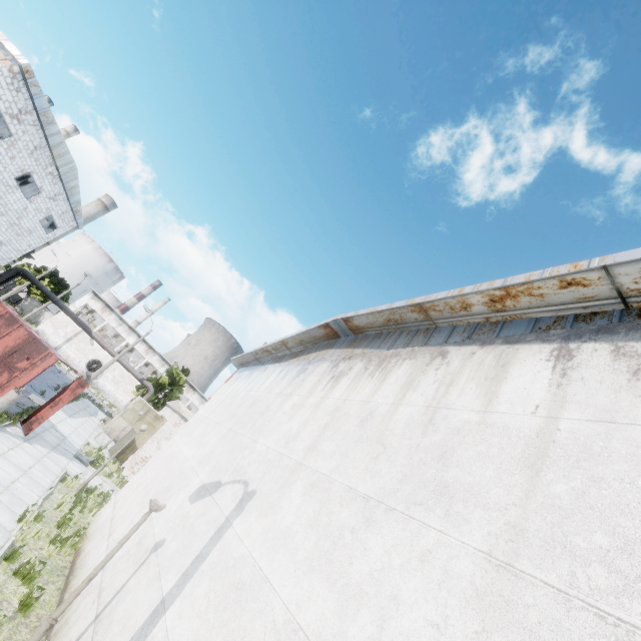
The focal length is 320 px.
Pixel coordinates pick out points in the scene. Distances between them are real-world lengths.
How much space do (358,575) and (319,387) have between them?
14.1 ft

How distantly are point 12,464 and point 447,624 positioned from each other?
15.3 meters

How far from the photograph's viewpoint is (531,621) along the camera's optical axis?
6.82ft

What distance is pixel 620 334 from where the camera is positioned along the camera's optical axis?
328cm

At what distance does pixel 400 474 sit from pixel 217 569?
10.3ft

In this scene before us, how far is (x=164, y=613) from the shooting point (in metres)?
4.65

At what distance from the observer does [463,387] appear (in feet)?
13.8

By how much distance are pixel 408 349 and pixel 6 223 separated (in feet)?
103

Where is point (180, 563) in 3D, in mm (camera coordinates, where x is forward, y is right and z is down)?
(5414, -2360, 4103)

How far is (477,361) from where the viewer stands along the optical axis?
174 inches

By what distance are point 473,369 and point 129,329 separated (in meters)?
56.9

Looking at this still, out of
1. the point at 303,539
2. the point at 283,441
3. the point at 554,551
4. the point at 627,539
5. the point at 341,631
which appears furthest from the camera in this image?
the point at 283,441

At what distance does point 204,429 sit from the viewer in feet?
36.3

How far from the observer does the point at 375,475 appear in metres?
4.02

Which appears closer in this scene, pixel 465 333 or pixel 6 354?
pixel 465 333

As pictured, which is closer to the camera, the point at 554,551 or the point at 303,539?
the point at 554,551

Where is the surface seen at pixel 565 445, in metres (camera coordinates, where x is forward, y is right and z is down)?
(2.79, 2.13, 1.09)

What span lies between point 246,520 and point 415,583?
324 centimetres

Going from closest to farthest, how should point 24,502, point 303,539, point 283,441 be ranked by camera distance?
point 303,539 < point 283,441 < point 24,502

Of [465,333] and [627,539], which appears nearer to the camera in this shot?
[627,539]

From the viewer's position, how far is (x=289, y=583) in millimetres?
3592

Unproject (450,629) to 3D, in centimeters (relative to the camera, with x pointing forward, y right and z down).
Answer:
(233, 94, 224)

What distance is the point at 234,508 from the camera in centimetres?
564
